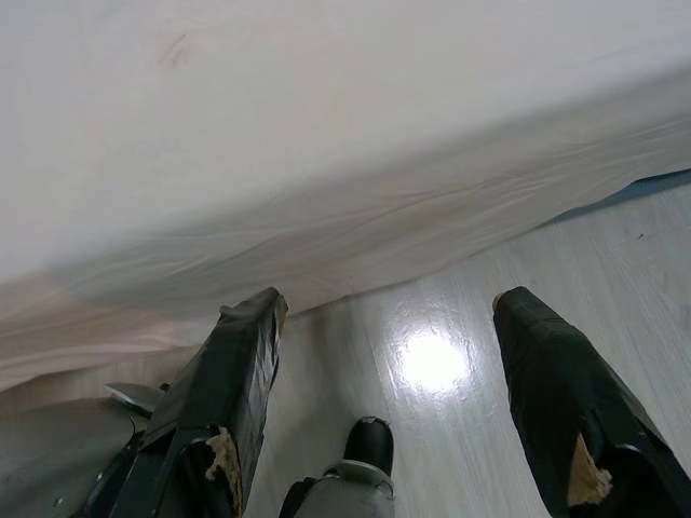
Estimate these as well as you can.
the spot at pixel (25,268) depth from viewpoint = 249 mm
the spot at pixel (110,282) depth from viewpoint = 279 mm
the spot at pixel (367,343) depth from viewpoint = 644 mm
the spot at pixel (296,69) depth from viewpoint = 242 mm
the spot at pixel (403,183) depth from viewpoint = 272 mm
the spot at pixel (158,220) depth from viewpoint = 244 mm
